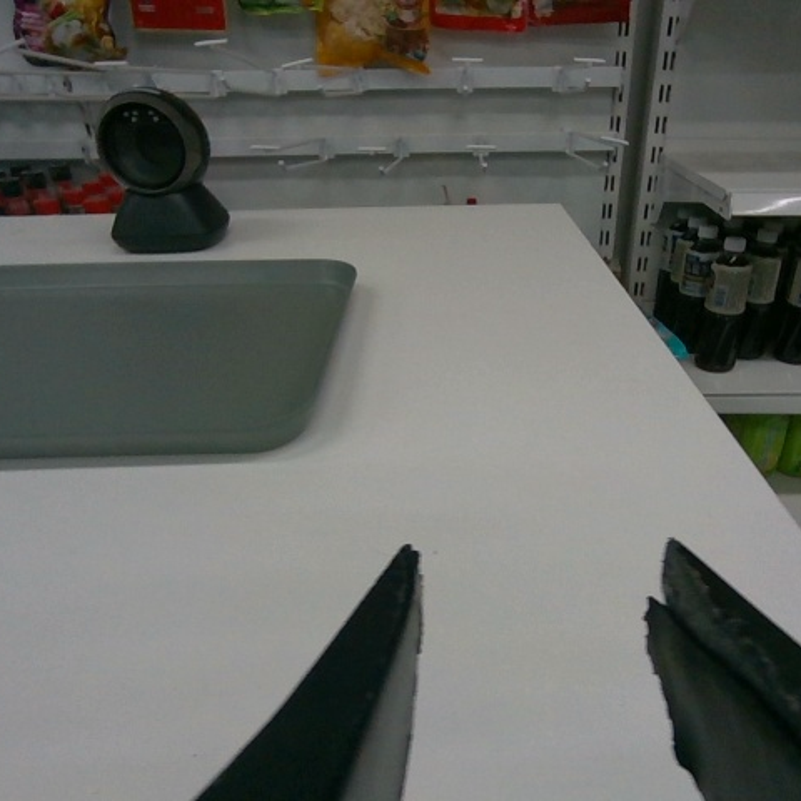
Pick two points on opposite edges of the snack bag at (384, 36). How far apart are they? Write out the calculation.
Physical size ≈ 17.7 cm
Endpoints: (317, 36), (428, 36)
Apparent size = 428 - 317 = 111 px
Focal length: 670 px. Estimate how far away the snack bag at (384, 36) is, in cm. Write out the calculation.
Distance from the camera = focal length × physical size / apparent size = 670 × 17.7 / 111 = 106.8 cm
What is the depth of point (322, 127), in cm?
113.9
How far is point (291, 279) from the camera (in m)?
0.527
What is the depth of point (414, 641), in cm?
9.1
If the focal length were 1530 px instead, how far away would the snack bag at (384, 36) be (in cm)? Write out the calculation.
Distance from the camera = focal length × physical size / apparent size = 1530 × 17.7 / 111 = 244.0 cm
